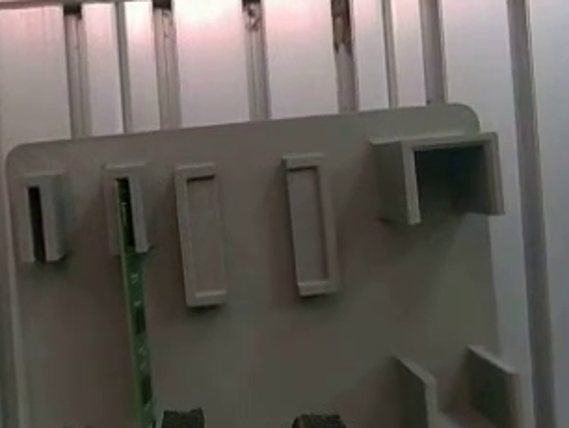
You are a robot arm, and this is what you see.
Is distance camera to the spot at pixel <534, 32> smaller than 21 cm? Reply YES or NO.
NO
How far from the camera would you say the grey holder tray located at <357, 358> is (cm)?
Somewhere near 33.0 cm.
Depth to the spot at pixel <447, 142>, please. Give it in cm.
Around 29.0 cm.
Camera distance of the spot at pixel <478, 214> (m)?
0.334 m from the camera.
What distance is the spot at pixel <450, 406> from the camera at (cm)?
That's 33.5 cm.
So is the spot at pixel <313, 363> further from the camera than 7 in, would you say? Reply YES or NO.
YES
